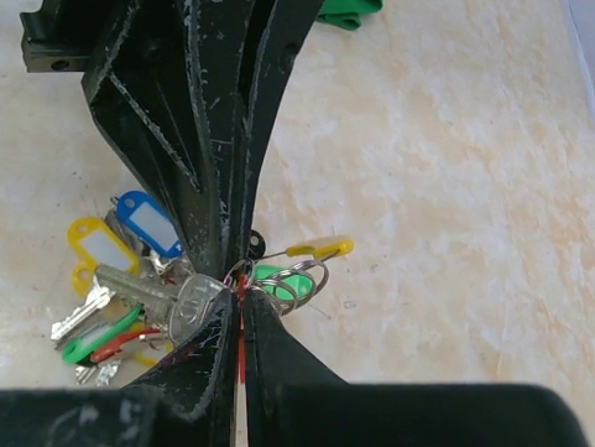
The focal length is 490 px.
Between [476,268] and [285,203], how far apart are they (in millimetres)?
189

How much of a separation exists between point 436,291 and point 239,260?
0.267m

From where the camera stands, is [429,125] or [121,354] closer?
[121,354]

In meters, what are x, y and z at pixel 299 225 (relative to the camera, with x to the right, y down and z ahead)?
(0.001, 0.002, 0.341)

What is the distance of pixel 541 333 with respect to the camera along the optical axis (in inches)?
17.50

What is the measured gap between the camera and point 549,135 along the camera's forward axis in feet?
1.785

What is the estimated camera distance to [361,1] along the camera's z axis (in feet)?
1.368

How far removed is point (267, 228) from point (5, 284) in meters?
0.161

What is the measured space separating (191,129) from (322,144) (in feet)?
0.756

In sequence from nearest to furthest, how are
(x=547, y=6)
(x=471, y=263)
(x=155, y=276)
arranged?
(x=155, y=276)
(x=471, y=263)
(x=547, y=6)

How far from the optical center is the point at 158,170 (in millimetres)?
173

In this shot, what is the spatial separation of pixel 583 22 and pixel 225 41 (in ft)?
2.177

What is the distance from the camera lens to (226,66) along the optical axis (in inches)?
5.15

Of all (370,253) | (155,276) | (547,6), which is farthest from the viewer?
(547,6)

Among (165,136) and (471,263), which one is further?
(471,263)

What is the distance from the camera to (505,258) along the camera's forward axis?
1.469 ft

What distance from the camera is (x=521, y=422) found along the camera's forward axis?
1.32 inches

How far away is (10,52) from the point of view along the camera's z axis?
0.270 meters

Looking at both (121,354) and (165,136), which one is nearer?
(165,136)

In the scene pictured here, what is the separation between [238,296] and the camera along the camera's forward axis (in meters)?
0.139

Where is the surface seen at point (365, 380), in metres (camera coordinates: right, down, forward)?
(0.046, 0.108, 0.335)

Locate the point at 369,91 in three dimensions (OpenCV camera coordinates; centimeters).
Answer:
(6.0, -11.1, 41.6)

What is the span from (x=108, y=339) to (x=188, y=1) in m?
0.184
